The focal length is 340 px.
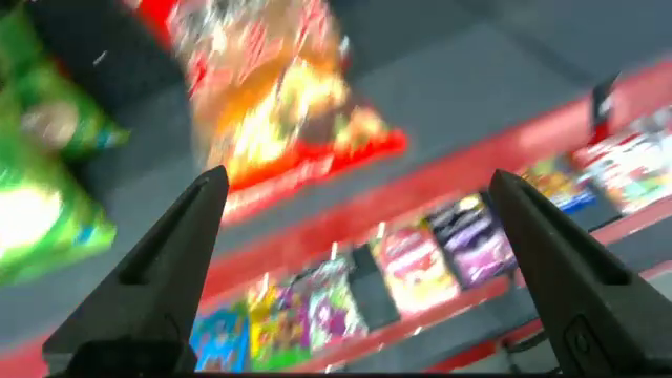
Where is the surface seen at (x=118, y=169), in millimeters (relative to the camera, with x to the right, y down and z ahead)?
(-231, -31, 367)

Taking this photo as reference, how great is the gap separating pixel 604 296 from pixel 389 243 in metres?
0.569

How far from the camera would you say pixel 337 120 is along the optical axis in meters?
0.270

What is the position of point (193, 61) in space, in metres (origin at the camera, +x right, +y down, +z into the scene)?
(-0.121, -0.118, 0.295)

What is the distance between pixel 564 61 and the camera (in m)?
0.305

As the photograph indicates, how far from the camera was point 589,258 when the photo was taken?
88mm

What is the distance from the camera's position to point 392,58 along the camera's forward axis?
36.6 centimetres

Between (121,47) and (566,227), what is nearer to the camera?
(566,227)

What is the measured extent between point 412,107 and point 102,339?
0.297m

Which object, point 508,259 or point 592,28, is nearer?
point 592,28

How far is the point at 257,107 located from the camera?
0.275m

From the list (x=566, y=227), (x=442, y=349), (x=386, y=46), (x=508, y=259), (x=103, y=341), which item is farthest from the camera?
(x=442, y=349)

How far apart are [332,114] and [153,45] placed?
271 mm

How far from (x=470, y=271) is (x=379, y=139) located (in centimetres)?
42.2

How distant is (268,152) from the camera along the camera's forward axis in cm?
27.4

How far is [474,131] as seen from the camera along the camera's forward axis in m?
0.284

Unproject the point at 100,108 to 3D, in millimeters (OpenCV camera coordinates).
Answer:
(-289, -111, 423)

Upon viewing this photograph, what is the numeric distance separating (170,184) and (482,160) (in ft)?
0.939

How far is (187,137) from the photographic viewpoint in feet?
1.216

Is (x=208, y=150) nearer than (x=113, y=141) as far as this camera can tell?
Yes

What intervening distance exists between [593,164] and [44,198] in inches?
31.82

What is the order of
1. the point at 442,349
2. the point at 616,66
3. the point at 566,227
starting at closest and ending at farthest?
the point at 566,227 → the point at 616,66 → the point at 442,349

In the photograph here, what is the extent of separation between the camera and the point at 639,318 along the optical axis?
0.072 metres
